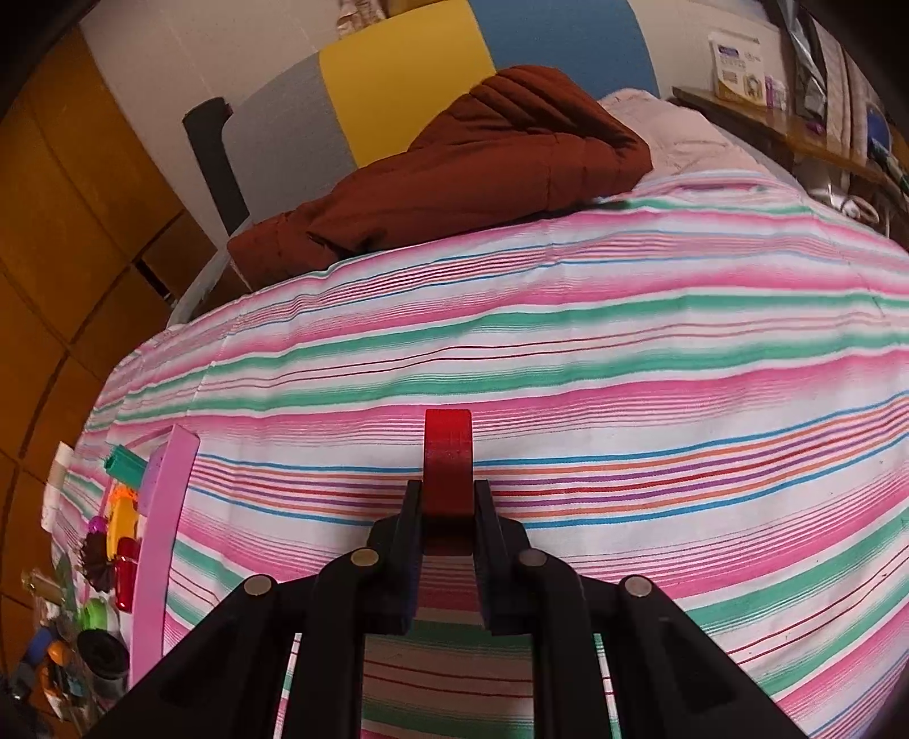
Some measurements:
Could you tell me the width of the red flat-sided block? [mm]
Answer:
Approx. 15 mm
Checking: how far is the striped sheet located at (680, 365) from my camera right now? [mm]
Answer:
Approx. 165 mm
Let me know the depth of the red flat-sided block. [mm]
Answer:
Approx. 101 mm
